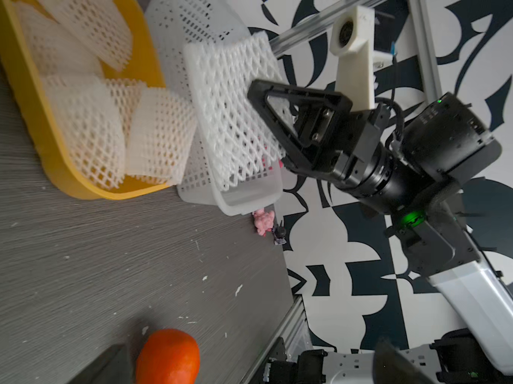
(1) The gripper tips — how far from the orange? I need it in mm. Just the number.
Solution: 227
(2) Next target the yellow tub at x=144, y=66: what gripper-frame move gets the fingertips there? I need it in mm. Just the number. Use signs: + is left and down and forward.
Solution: [130, -104, 314]
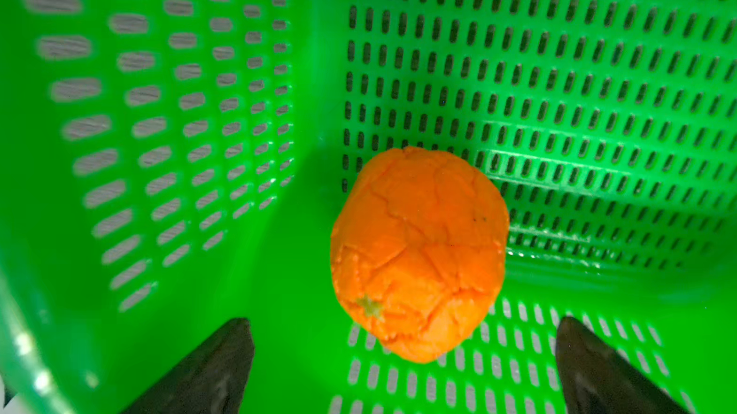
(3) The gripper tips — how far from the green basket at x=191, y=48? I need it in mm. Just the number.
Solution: 94
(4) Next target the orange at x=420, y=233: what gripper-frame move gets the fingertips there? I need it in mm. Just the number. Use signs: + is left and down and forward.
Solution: [-7, -31, 8]
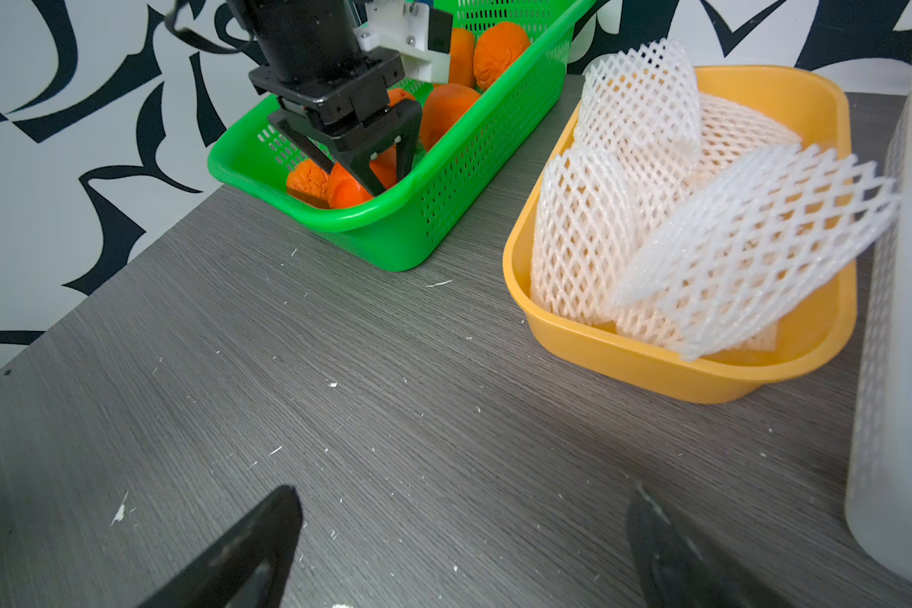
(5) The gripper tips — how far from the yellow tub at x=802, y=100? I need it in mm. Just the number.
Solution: 328
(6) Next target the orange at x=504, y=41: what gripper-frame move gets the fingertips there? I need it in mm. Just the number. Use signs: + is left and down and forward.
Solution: [-37, -166, 400]
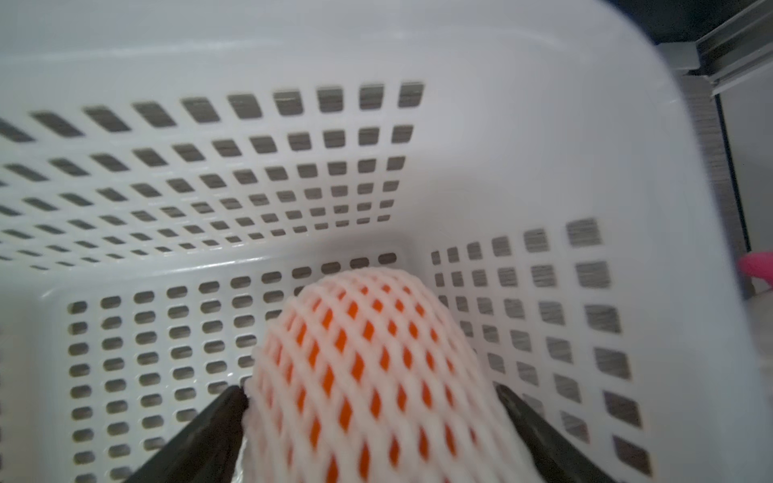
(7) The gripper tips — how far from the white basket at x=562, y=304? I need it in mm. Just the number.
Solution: 66
